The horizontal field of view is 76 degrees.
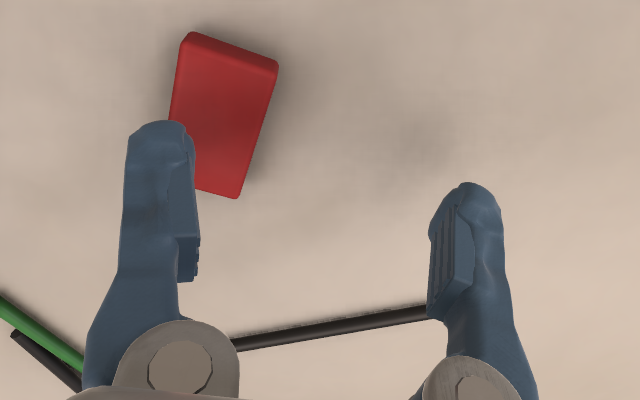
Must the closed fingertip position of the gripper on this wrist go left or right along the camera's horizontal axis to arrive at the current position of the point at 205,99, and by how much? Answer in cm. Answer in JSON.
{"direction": "left", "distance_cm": 3.4}

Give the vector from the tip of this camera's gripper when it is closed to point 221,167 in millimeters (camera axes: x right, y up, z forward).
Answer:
(-33, 5, 13)

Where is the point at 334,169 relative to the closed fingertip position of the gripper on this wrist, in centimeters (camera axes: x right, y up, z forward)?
(0.5, 0.6, 2.9)

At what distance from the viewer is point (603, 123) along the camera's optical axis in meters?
0.141

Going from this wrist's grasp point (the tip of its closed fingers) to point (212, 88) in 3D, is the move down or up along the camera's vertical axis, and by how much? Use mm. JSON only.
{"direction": "up", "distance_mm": 27}

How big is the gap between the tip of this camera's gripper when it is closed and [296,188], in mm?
35

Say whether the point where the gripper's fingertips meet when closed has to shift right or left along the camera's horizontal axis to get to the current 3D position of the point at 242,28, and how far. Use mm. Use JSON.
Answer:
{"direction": "left", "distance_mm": 23}

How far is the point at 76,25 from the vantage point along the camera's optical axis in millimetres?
119

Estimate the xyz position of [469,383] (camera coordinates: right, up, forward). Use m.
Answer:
(0.026, -0.032, 0.071)

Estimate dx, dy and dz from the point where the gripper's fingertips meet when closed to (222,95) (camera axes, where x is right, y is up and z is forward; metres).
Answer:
(-0.029, 0.025, -0.003)

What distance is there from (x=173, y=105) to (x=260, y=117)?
2.6 cm

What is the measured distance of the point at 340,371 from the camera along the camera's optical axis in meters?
0.243

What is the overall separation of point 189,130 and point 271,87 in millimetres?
30

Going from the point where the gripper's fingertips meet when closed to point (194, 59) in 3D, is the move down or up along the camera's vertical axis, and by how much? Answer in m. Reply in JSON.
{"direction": "up", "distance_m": 0.034}

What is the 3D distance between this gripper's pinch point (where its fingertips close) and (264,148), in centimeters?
3.3

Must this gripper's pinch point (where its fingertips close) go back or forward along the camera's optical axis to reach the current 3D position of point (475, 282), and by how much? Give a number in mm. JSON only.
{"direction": "back", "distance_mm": 30}

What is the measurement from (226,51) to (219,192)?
0.049 meters

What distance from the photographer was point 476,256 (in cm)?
10.2

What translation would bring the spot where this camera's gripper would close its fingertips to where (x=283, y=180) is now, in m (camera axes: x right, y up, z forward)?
(-0.014, 0.002, 0.032)

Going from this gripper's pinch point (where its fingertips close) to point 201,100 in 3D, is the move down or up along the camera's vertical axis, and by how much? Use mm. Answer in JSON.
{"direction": "up", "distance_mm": 24}
